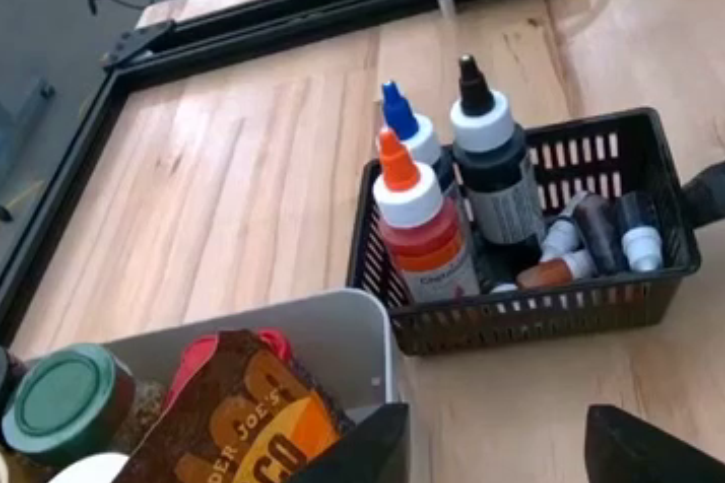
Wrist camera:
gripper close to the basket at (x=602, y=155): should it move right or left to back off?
left

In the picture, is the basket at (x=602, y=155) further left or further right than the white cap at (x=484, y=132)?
right

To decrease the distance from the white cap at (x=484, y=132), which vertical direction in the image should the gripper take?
up

